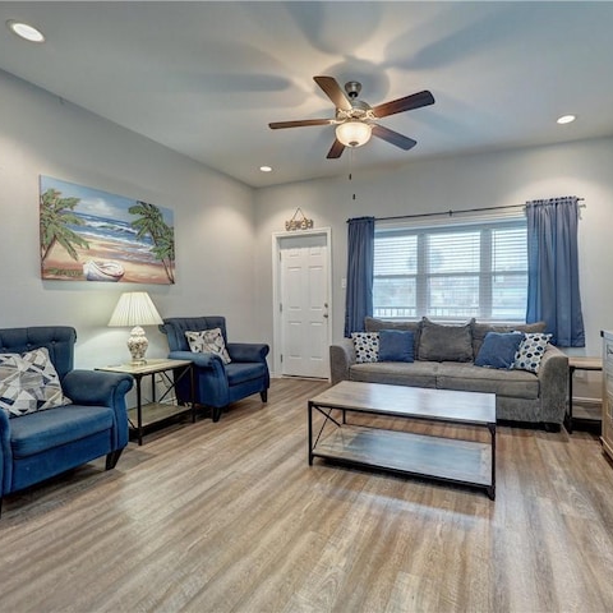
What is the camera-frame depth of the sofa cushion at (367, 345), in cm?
401.2
